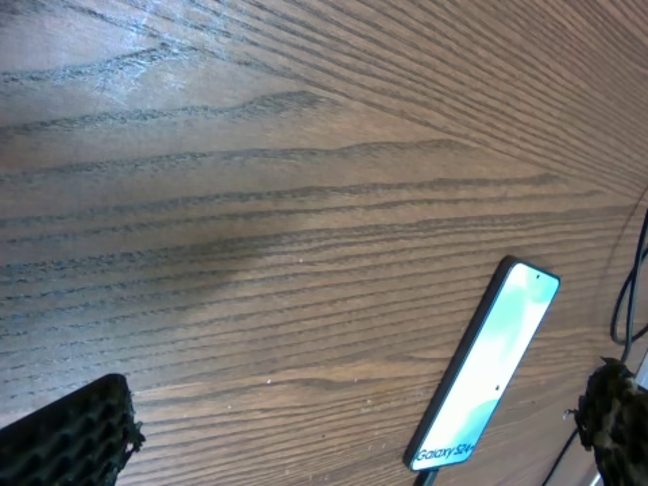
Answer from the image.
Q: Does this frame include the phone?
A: yes
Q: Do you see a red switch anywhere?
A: no
